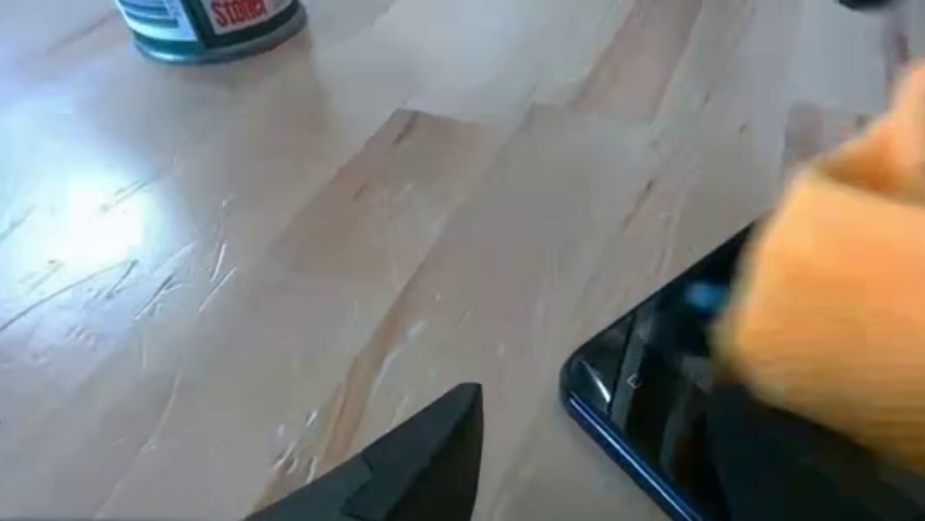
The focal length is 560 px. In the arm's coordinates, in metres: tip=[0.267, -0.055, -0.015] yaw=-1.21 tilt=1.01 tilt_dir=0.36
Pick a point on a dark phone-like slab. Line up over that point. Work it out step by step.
Dark phone-like slab: pixel (650, 412)
Where the gripper would land: (586, 458)
Offset right in the image: about 0.014 m
Offset up in the image: about 0.010 m
Image right, in the arm's axes = (cos(yaw), sin(yaw)) = (cos(-1.21), sin(-1.21)) = (0.353, -0.936)
Image up, in the arm's axes = (-sin(yaw), cos(yaw)) = (0.936, 0.353)
Move = offset right * image right + offset up * image up = 0.014 * (0.353, -0.936) + 0.010 * (0.936, 0.353) = (0.014, -0.010) m
Target = tip + move = (0.267, -0.055) + (0.014, -0.010) = (0.281, -0.065) m
Length of the move = sqrt(0.014^2 + (-0.010)^2) = 0.017 m
Lined up before moving (within 0.02 m)? 0.017 < 0.02, so yes
